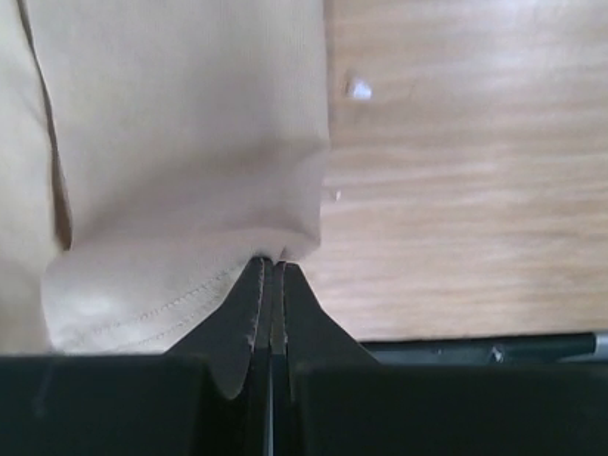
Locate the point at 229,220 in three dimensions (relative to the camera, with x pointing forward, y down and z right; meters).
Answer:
(0.182, -0.002, -0.024)

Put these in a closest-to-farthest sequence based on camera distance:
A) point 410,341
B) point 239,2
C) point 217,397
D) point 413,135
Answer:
point 217,397 < point 239,2 < point 413,135 < point 410,341

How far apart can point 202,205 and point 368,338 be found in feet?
0.277

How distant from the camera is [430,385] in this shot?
3.5 cm

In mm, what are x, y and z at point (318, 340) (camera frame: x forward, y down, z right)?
(94, 18, 2)

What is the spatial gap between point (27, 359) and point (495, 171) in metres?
0.174

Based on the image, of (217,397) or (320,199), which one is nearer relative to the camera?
(217,397)

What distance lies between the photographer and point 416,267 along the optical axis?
0.681 feet

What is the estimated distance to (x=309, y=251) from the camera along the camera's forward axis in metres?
0.197

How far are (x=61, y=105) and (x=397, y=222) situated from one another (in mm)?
116

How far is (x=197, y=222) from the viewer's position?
18.4cm

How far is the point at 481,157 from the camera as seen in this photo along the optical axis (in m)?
0.186

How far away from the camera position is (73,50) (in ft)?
0.555

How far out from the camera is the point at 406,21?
0.545 feet

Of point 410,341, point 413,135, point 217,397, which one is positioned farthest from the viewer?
point 410,341

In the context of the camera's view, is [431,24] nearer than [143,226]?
Yes

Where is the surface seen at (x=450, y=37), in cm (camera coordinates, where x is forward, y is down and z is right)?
(16.8, -5.6, 4.3)

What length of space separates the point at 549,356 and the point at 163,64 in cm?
17.4

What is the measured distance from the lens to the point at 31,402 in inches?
1.30

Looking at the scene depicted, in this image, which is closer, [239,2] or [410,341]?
[239,2]

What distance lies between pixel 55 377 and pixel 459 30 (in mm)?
160

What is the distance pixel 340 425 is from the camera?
3.3cm

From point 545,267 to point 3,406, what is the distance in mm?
200
